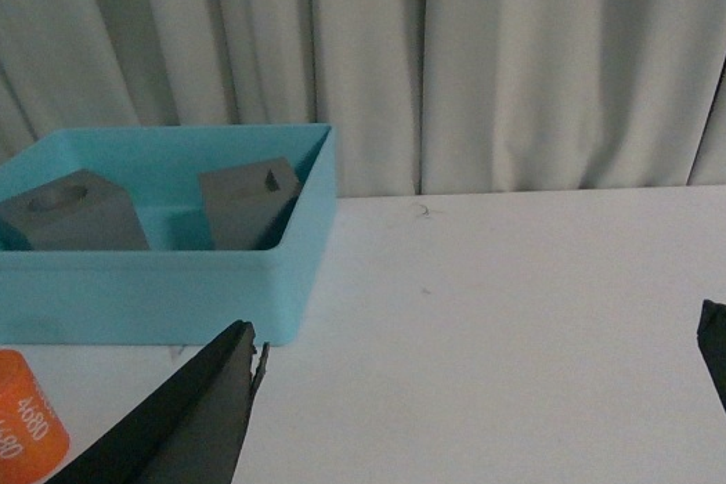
1. gap between jaw tips and the cylinder @ [7, 416]?
35.2 centimetres
